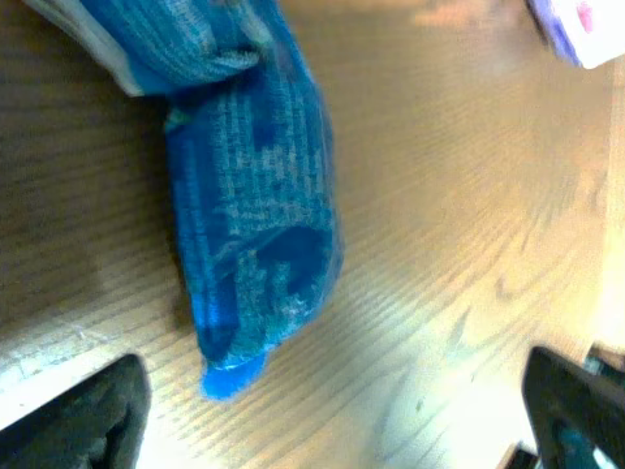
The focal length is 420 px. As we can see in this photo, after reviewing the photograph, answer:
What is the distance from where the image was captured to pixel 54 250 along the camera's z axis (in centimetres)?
10.9

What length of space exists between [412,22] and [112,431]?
8.39 inches

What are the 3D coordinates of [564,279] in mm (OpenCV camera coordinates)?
(286, 51, 466)

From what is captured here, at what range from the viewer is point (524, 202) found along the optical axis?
347 mm

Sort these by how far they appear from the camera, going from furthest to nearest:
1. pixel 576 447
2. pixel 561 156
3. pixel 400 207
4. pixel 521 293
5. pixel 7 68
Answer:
1. pixel 561 156
2. pixel 521 293
3. pixel 400 207
4. pixel 7 68
5. pixel 576 447

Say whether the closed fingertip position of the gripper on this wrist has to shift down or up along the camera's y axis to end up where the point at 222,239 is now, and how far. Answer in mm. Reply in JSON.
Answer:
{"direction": "up", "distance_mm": 33}

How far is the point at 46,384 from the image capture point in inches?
4.36

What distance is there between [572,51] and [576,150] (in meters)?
0.170

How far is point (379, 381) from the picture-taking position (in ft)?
0.717

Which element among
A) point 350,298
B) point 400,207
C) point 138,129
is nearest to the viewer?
point 138,129

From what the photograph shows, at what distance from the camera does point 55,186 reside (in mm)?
108

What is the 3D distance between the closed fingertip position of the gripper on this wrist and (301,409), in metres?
0.094

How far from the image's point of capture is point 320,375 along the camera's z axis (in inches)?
7.34

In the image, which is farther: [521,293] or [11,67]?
[521,293]

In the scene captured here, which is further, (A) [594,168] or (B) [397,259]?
(A) [594,168]

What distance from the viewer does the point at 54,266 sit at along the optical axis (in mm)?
110

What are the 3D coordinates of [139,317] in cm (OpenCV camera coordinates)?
(-5.1, 2.4, 12.6)

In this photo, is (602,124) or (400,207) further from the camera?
(602,124)

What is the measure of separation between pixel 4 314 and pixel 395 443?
20.4cm

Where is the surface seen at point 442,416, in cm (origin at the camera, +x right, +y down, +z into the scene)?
(8.5, 11.9, 27.4)

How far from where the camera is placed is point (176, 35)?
0.092m

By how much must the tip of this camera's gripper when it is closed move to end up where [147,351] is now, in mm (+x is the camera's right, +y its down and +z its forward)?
(-53, 1, 35)

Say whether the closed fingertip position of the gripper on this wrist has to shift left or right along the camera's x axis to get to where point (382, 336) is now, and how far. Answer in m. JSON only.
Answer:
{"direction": "right", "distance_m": 0.033}

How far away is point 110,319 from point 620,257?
70.4 cm

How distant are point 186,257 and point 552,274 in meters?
0.424

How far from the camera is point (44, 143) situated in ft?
0.346

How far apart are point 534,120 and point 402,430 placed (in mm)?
273
